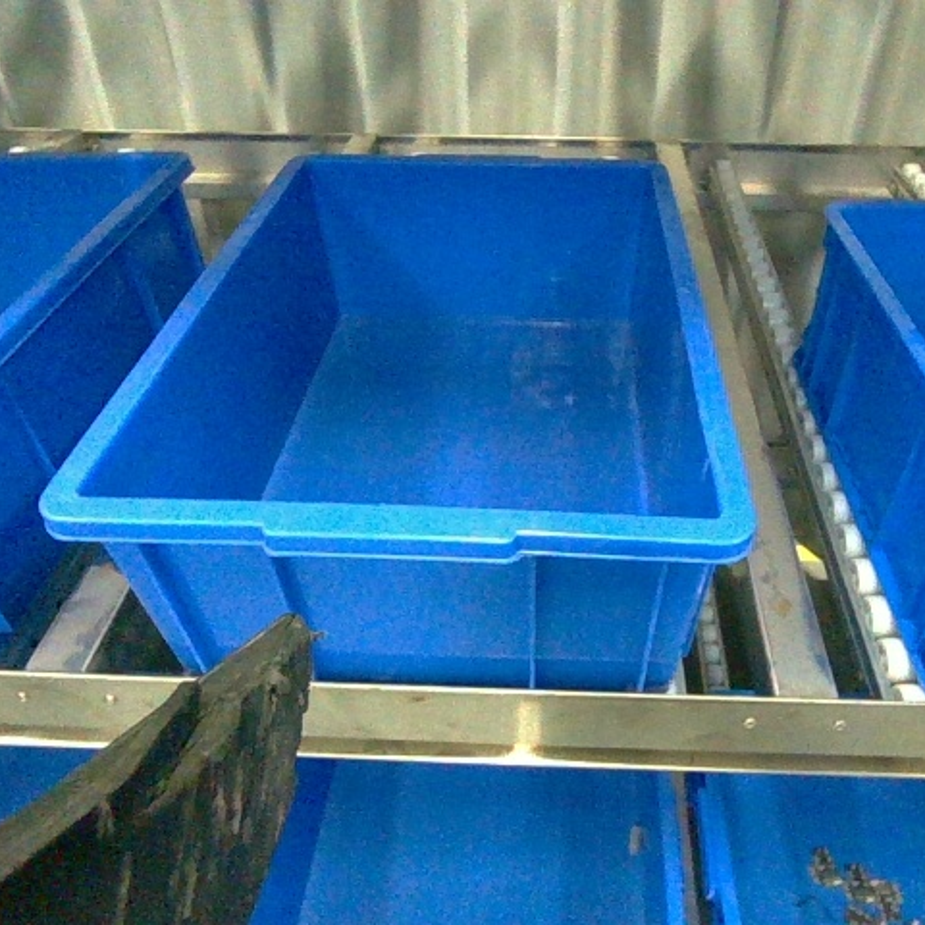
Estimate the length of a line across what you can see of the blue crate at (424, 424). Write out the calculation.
Physical span ≈ 35.0 cm
Edges: (103, 412), (731, 429)
Span in the image = √((731 − 103)² + (429 − 412)²) = 628 px
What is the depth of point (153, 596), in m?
0.42
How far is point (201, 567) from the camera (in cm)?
41.6
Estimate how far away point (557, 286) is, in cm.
81.9
